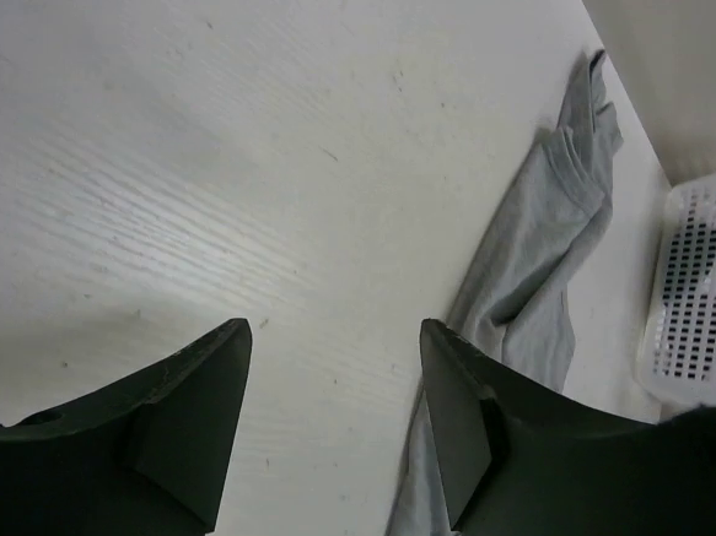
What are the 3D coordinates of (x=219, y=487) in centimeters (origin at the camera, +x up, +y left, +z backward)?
(-5.4, 3.4, -11.6)

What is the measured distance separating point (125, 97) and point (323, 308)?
0.124 meters

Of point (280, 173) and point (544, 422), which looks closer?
point (544, 422)

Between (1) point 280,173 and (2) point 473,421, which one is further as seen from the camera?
(1) point 280,173

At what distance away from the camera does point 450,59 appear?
0.297 m

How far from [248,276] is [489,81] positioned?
226mm

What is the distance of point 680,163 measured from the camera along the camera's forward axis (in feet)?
2.093

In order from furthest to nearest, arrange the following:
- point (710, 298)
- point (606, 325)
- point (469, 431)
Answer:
1. point (710, 298)
2. point (606, 325)
3. point (469, 431)

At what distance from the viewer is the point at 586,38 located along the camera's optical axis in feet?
1.446

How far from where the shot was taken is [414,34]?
0.893 ft

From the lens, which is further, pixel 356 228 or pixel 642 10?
pixel 642 10

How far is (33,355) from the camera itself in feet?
0.492

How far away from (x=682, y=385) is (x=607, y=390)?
0.315ft

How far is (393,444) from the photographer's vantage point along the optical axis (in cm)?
27.7

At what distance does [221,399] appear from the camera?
11.8 centimetres

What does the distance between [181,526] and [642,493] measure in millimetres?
81

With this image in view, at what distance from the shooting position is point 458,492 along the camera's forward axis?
0.099 meters

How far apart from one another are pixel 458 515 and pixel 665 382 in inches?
22.86

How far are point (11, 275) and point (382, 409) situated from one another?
19.0 cm

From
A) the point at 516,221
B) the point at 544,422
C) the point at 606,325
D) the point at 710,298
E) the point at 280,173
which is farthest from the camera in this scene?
the point at 710,298

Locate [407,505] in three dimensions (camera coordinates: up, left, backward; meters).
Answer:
(-0.143, -0.029, -0.283)

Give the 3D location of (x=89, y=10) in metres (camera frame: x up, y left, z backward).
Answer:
(0.086, 0.090, -0.157)

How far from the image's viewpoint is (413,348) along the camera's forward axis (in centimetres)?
28.5
